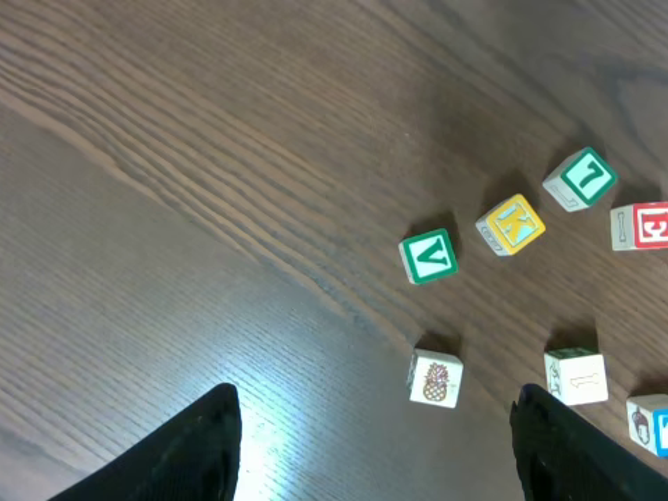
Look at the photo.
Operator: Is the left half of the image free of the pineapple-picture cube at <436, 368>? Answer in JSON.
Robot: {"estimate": "yes"}
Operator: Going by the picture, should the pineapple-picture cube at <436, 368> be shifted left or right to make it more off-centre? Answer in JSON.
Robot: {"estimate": "right"}
